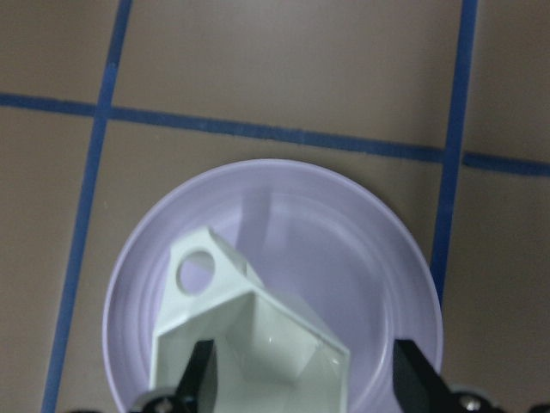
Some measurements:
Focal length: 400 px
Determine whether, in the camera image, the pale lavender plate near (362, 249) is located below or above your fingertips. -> above
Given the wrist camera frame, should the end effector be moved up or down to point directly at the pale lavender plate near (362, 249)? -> up
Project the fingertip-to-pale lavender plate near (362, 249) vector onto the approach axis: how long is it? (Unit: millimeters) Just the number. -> 91
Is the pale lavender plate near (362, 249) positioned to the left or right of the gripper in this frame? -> right
